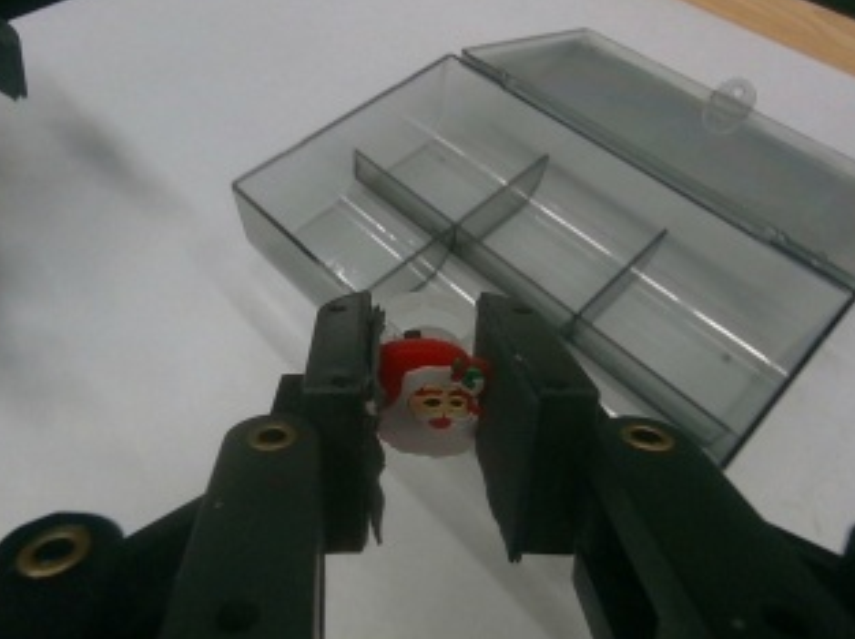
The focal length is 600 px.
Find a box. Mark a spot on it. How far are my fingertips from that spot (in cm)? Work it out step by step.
Where the fingertips would meet: at (412, 348), depth ~ 11.2 cm
Box: at (561, 181), depth ~ 26.1 cm
Ahead = object depth - fingertip depth = 26.1 - 11.2 = 14.9 cm
Right of the fingertips ~ 7.8 cm
Down from the fingertips ~ -6.5 cm
Straight-line distance = sqrt(ahead**2 + right**2 + down**2) = sqrt(14.9**2 + 7.8**2 + (-6.5)**2) = 18.0 cm
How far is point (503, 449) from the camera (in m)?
0.08
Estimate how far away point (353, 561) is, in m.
0.19
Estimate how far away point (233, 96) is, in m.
0.32
